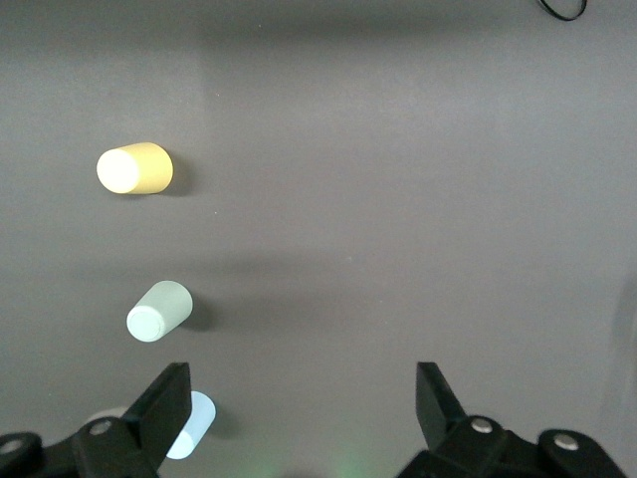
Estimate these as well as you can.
How far away from the viewer does point (x=94, y=150) sit? [cm] Tell me briefly.
=> 57.2 cm from the camera.
How far away from the viewer does point (x=76, y=292) sit? [cm] Tell me briefly.
=> 62.9 cm from the camera.
How far away from the viewer does point (x=591, y=362) sit? [cm] Tell me briefly.
=> 62.7 cm from the camera.
How far away from the viewer does point (x=327, y=170) sit? [cm] Tell me briefly.
=> 56.7 cm from the camera.
How far away from the viewer does point (x=35, y=125) sit? [cm] Tell me briefly.
=> 56.6 cm from the camera.
How far away from the viewer does point (x=265, y=231) sit? [cm] Tell me briefly.
=> 59.3 cm from the camera.
